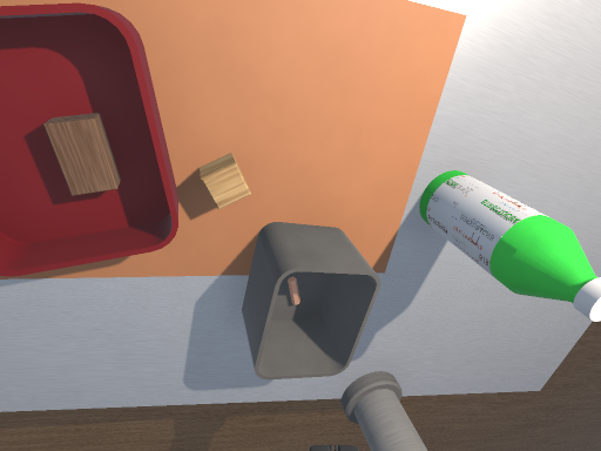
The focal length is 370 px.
- Which one is more in the foreground, the bin seen at (321, 308) or the bottle seen at (512, 241)? Tell me briefly.
- The bottle, I think.
- Tell me the distance from the viewpoint to the spot at (139, 382). Tell me briefly.
- Roughly 16.7 inches from the viewpoint.
- What depth would a depth sensor at the camera report for the cube seen at (224, 181)? Tell me briefly.
- 12.2 inches from the camera.
- How far away from the viewer does the block seen at (83, 153) sit? Answer in a sentence.
- The block seen at (83, 153) sits about 10.9 inches away.
- Give the range difference of the spot at (405, 200) relative to the spot at (73, 81). Tell me briefly.
- 5.4 inches behind.
- In this picture, how far from the camera is the spot at (405, 325)? Answer in a sentence.
- The depth is 20.0 inches.
